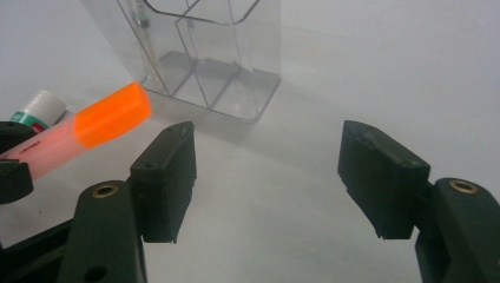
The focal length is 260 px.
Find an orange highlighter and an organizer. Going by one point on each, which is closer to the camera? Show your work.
Orange highlighter: at (118, 112), depth ≈ 13.3 cm
Organizer: at (197, 48), depth ≈ 16.0 cm
Depths: 13.3 < 16.0
Closer to the camera: orange highlighter
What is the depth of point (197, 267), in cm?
15.0
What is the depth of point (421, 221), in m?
0.070
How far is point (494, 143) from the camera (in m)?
0.173
